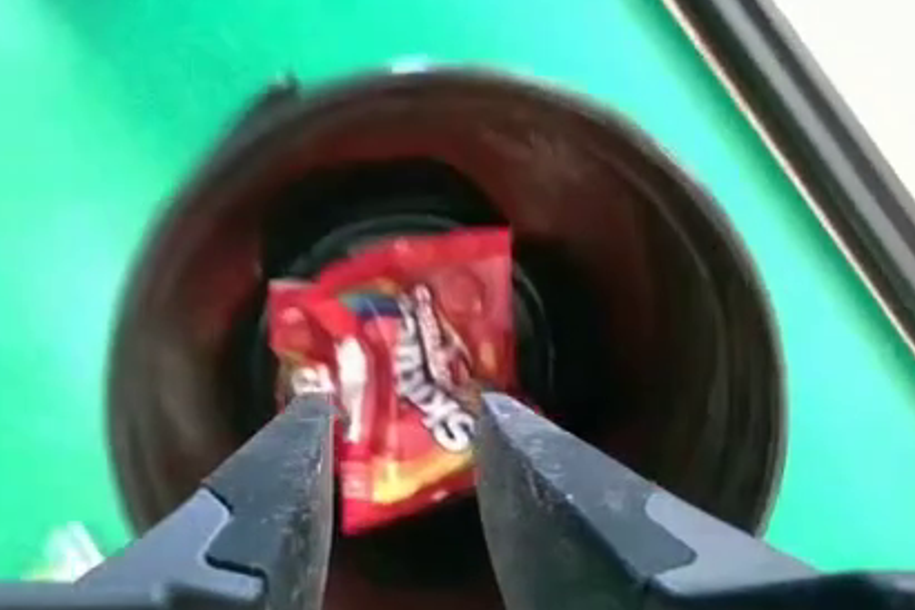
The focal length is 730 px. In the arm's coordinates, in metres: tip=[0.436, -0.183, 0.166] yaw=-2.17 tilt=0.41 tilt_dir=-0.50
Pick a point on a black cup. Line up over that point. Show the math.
Black cup: pixel (368, 159)
Going straight down, the gripper lands at: (403, 389)
Error right in the image ≈ -0.011 m
Error up in the image ≈ 0.065 m
Image right, in the arm's axes = (cos(yaw), sin(yaw)) = (cos(-2.17), sin(-2.17)) = (-0.564, -0.826)
Image up, in the arm's axes = (-sin(yaw), cos(yaw)) = (0.826, -0.564)
Move = error right × image right + error up × image up = -0.011 × (-0.564, -0.826) + 0.065 × (0.826, -0.564) = (0.060, -0.028) m
Target = tip + move = (0.436, -0.183) + (0.060, -0.028) = (0.496, -0.211) m
Distance to move = √(0.060² + (-0.028)²) = 0.066 m
Lined up already (within 0.02 m)? 0.066 ≥ 0.02, so no
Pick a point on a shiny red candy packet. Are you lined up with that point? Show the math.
Shiny red candy packet: pixel (392, 330)
Going straight down, the gripper lands at: (403, 389)
Error right in the image ≈ -0.004 m
Error up in the image ≈ 0.019 m
Image right, in the arm's axes = (cos(yaw), sin(yaw)) = (cos(-2.17), sin(-2.17)) = (-0.564, -0.826)
Image up, in the arm's axes = (-sin(yaw), cos(yaw)) = (0.826, -0.564)
Move = error right × image right + error up × image up = -0.004 × (-0.564, -0.826) + 0.019 × (0.826, -0.564) = (0.018, -0.007) m
Target = tip + move = (0.436, -0.183) + (0.018, -0.007) = (0.454, -0.190) m
Distance to move = √(0.018² + (-0.007)²) = 0.019 m
Lined up (within 0.02 m)? 0.019 < 0.02, so yes
